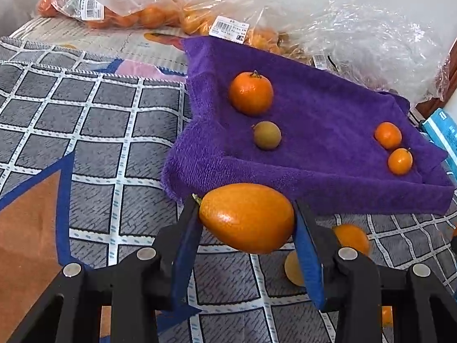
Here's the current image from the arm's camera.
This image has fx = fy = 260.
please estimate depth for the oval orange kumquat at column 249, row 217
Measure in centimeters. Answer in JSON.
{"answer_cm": 9.8}

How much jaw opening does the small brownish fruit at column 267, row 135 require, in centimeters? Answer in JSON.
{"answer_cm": 2.3}

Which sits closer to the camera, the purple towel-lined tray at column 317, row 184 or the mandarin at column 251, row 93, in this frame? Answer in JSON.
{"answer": "purple towel-lined tray"}

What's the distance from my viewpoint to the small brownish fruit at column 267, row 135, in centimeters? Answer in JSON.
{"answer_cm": 21.0}

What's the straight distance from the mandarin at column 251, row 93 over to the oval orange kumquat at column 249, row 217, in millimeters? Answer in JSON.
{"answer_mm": 151}

